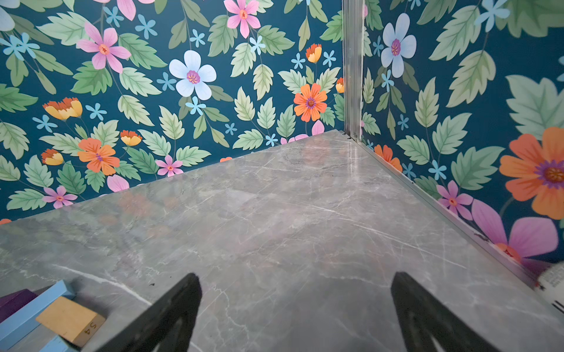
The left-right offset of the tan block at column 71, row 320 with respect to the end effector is 9.4 inches to the left.
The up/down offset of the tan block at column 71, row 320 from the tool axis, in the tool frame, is 5.6 inches down.
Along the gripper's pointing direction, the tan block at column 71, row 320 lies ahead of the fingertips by 2.4 inches.
